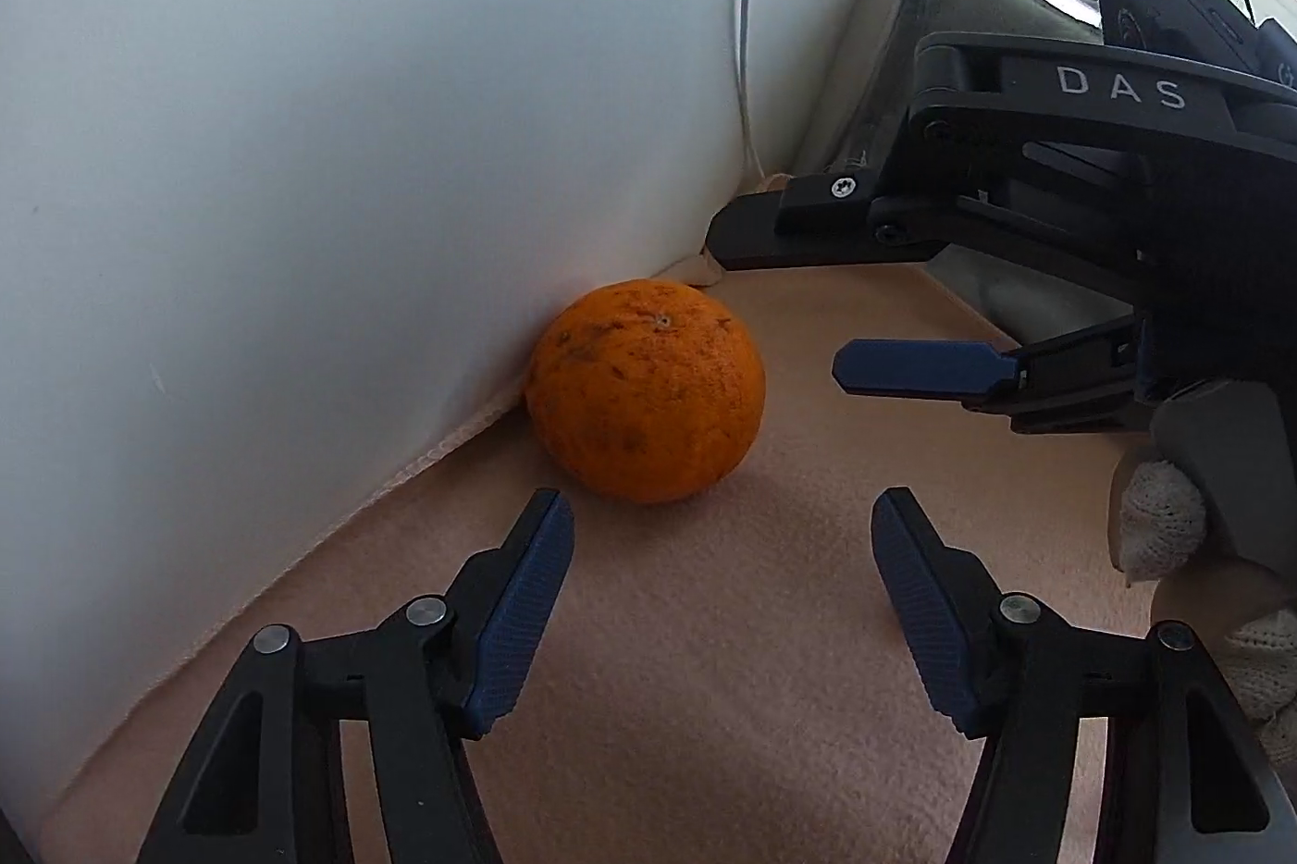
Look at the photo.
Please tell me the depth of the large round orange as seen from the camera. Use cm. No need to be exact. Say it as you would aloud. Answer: Fifteen centimetres.
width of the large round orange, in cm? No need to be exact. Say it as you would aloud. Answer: Seven centimetres.
